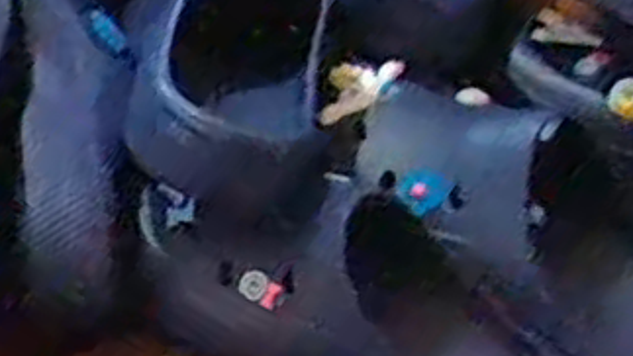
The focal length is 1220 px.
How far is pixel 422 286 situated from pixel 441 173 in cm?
8.8

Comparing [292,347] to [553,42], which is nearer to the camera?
[292,347]

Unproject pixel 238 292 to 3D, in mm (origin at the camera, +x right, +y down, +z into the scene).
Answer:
(-37, 54, 579)

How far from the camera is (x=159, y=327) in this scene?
1.899 ft

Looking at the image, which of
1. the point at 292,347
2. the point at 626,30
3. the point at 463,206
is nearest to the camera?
the point at 292,347

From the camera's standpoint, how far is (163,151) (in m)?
0.550

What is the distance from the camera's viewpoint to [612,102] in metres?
0.725

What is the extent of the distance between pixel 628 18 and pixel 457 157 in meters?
0.140

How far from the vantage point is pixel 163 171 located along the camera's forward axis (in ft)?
1.836

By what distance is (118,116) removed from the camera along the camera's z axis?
0.588 m

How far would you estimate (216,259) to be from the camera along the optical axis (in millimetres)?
610

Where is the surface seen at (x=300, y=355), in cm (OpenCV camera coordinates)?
(-0.7, 8.4, 57.8)

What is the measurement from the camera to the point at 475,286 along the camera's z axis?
606mm

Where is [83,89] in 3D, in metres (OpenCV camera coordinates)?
(-0.117, -0.045, 0.612)

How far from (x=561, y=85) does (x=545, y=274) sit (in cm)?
15.6

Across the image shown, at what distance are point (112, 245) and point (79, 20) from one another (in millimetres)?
135

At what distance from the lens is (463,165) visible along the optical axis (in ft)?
2.186

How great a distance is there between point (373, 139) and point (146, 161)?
17.1 centimetres

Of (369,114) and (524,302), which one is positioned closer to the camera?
(524,302)

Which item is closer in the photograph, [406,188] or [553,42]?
[406,188]

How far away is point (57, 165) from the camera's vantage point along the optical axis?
1.916ft

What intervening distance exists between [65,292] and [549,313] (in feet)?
0.774

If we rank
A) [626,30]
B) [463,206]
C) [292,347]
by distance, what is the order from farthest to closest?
1. [626,30]
2. [463,206]
3. [292,347]
